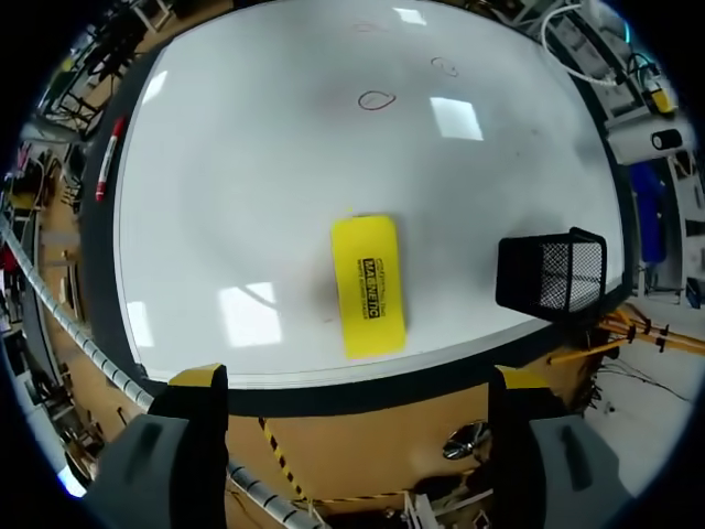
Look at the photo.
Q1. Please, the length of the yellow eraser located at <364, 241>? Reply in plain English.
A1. The longest side of the yellow eraser located at <364, 241> is approximately 10.9 cm.

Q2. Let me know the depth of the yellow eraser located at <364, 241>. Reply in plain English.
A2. The distance from the camera to the yellow eraser located at <364, 241> is 17.3 cm.

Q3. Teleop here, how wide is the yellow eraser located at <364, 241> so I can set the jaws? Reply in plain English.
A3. The span of the yellow eraser located at <364, 241> from edge to edge is 4.7 cm.

